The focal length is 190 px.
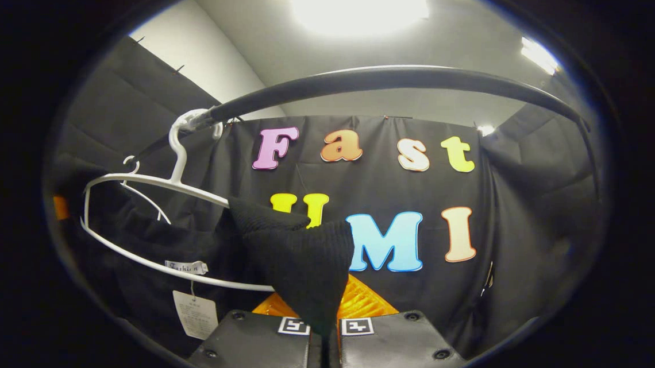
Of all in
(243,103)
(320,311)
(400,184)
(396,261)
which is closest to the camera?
(320,311)

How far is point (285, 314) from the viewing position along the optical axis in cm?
7.3

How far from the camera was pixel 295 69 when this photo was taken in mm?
1955

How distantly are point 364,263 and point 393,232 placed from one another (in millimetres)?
191

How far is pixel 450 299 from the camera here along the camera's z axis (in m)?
0.499

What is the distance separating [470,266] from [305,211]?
2.754 ft

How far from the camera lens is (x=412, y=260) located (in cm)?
63.9

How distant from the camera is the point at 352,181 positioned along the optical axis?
35.25 inches

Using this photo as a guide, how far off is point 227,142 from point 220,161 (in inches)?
7.28

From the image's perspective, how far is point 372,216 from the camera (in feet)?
2.564

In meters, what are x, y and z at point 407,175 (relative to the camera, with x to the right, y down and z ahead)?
(0.395, -0.047, 0.849)

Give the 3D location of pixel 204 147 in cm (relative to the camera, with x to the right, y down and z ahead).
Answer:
(-83.7, -29.1, 103.5)

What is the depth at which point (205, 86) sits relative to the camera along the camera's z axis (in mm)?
1400

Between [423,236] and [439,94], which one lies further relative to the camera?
[439,94]

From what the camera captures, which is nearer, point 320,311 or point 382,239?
point 320,311

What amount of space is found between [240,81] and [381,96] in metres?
1.964

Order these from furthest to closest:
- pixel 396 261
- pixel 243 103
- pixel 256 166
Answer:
pixel 256 166, pixel 396 261, pixel 243 103

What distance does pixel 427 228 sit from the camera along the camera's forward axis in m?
0.692

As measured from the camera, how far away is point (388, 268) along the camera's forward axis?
2.125 feet

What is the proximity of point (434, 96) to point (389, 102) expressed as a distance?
2.292 ft

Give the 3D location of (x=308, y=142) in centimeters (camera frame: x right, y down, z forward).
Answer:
(-11.5, -28.5, 107.3)

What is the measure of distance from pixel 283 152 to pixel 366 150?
0.472 meters

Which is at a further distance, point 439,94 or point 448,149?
point 439,94
